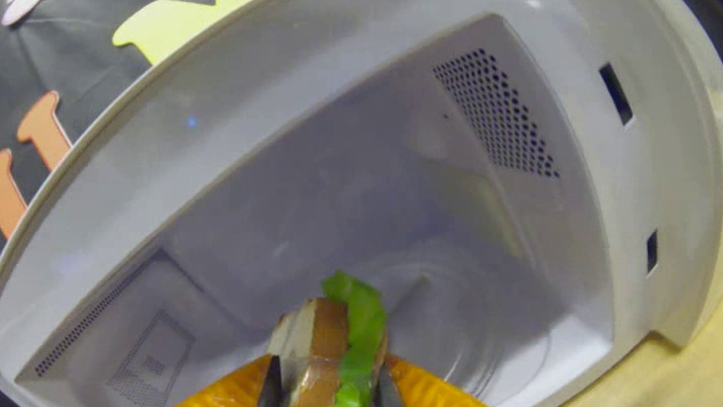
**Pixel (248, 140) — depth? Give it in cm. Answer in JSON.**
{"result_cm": 6.3}

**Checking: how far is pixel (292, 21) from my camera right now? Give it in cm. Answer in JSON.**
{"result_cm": 5.6}

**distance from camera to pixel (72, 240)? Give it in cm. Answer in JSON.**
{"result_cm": 6.0}

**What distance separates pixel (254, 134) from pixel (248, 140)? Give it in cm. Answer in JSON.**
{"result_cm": 0.2}

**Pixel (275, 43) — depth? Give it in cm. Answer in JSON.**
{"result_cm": 5.7}

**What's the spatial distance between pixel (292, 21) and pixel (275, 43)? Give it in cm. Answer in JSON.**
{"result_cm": 0.7}

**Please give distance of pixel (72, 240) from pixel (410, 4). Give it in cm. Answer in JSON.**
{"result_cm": 10.8}

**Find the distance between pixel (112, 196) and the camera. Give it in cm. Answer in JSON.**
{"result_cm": 6.0}

